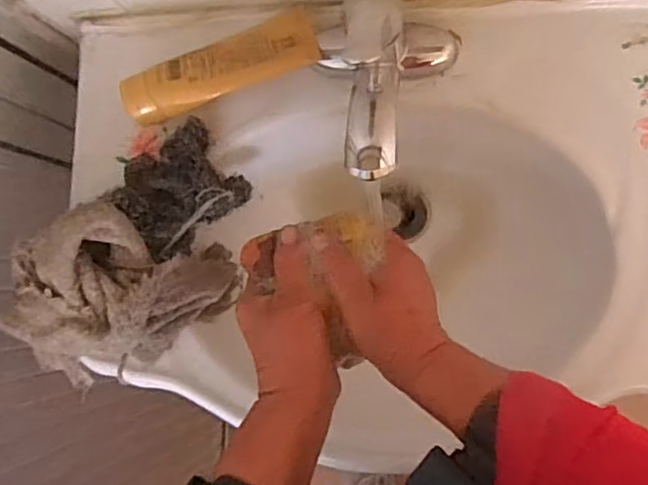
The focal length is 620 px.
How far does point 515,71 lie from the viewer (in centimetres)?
53.6

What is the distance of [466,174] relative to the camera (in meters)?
0.65

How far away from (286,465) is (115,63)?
428 millimetres

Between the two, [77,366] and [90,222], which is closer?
[90,222]

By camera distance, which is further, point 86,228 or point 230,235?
point 230,235

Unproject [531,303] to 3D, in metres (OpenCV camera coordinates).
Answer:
(0.196, 0.056, 0.574)

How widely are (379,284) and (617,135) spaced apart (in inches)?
10.66

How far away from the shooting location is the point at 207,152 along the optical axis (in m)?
0.59

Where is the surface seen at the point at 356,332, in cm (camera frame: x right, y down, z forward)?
(2.3, 5.8, 41.5)

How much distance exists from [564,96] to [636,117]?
0.06 metres

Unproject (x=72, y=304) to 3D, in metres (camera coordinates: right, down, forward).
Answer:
(-0.204, 0.049, 0.544)

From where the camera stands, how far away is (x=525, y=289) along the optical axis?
583 mm

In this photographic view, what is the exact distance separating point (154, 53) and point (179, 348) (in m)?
0.28

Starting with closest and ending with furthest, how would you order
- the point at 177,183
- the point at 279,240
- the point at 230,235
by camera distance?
the point at 279,240 < the point at 177,183 < the point at 230,235

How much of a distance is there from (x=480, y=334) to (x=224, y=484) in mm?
312

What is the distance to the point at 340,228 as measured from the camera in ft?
1.39

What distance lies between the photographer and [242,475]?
1.257 ft

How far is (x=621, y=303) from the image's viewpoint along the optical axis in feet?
1.66

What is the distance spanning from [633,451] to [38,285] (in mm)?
476

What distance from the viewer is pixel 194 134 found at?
1.882 ft

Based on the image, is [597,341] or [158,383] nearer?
[597,341]

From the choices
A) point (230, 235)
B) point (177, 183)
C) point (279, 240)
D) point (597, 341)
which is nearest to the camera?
point (279, 240)

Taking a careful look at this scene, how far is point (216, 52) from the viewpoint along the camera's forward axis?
1.890 feet
